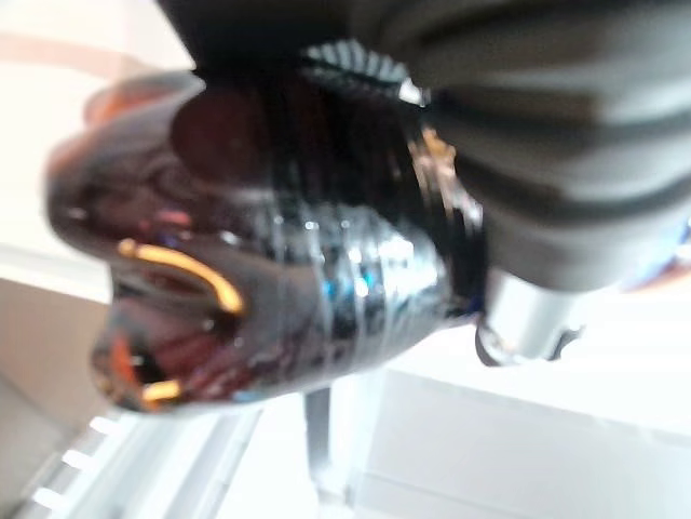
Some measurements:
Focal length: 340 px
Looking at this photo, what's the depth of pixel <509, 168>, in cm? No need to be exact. about 6 cm
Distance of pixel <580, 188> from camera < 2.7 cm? no
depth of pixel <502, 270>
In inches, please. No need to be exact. about 3 in
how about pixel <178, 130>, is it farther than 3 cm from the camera yes
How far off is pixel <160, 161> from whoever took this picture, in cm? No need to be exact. about 7 cm
